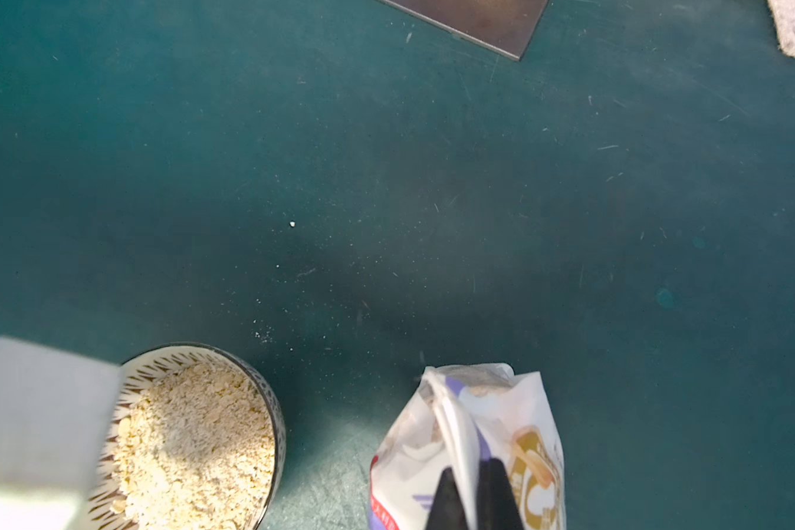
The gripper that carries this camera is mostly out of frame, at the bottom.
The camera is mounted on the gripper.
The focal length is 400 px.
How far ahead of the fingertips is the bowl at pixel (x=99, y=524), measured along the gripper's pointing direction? Around 6.8 centimetres
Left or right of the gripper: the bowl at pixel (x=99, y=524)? Left
